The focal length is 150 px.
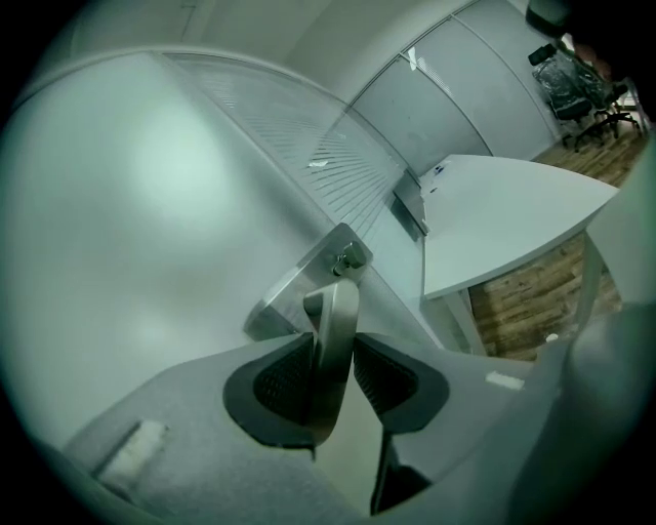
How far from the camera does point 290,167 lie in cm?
26.6

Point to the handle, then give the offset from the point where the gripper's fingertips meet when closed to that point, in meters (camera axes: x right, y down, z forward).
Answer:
[337,308], offset (-0.003, -0.023, -0.014)

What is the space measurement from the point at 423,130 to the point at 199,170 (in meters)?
2.69

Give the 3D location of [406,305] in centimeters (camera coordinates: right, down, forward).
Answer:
(18.9, 11.1, 35.1)

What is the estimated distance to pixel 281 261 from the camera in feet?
0.69

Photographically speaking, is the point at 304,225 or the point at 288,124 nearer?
the point at 304,225

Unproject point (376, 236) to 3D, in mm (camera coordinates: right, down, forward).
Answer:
(126, -63, 400)

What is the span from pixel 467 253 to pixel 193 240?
1.894ft

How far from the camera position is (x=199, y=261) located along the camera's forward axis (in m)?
0.14

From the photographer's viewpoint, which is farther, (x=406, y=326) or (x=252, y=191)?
(x=406, y=326)

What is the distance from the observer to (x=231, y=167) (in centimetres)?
21.4

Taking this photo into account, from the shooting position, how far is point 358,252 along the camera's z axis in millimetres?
146

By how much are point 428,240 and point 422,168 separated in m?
2.11

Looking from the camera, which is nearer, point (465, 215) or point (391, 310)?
point (391, 310)

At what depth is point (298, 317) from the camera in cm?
13.0

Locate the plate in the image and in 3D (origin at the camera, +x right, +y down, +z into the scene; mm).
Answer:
(308,269), at (-20, 9, 142)

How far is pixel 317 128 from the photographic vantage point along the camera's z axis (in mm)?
493

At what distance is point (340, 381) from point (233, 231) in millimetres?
201

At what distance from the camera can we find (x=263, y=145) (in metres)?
0.25
